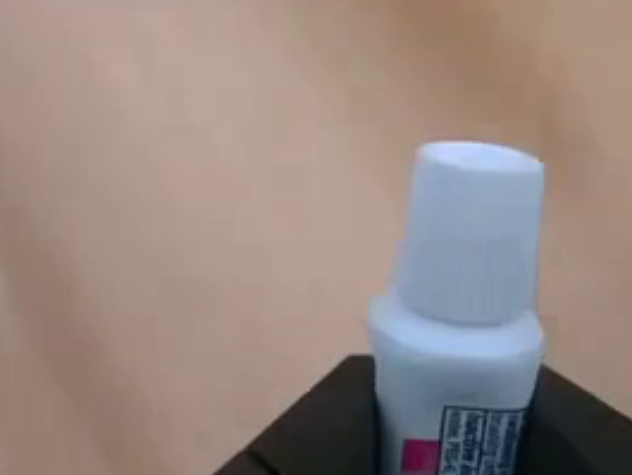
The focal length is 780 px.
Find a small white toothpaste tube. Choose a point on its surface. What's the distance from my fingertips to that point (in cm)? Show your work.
Where the fingertips would meet: pixel (457, 384), depth ≈ 10.9 cm
Small white toothpaste tube: pixel (459, 340), depth ≈ 8.5 cm
Forward = object depth − fingertip depth = 8.5 − 10.9 = -2.4 cm
Right of the fingertips ≈ -0.2 cm
Down from the fingertips ≈ -0.9 cm
Straight-line distance = √(forward² + right² + down²) = √((-2.4)² + (-0.2)² + (-0.9)²) = 2.6 cm
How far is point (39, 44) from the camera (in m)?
0.203
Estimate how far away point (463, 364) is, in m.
0.083
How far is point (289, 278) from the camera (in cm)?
18.4
